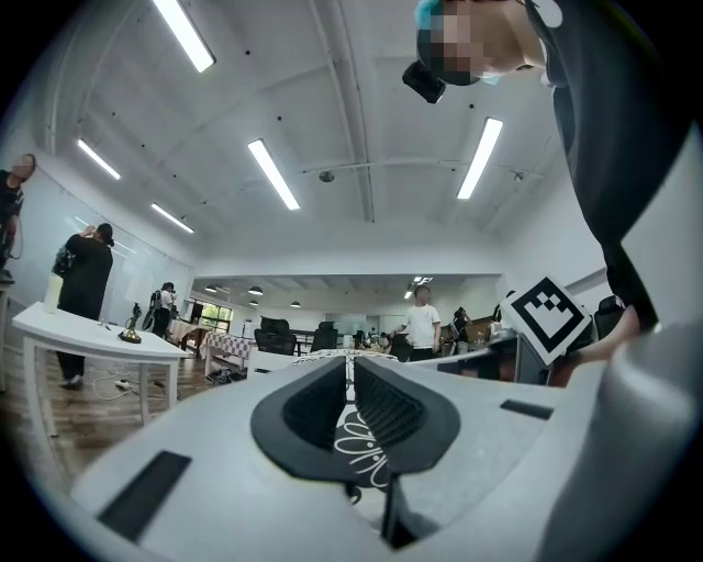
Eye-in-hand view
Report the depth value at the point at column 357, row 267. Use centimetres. 330.9 centimetres
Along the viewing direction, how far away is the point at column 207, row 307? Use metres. 4.821 metres
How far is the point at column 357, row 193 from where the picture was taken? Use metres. 3.076 metres
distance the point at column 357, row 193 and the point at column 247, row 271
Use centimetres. 318.2 centimetres
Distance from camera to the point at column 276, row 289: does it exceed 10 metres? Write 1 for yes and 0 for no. 0
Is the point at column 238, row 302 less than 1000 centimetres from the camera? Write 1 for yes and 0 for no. 1
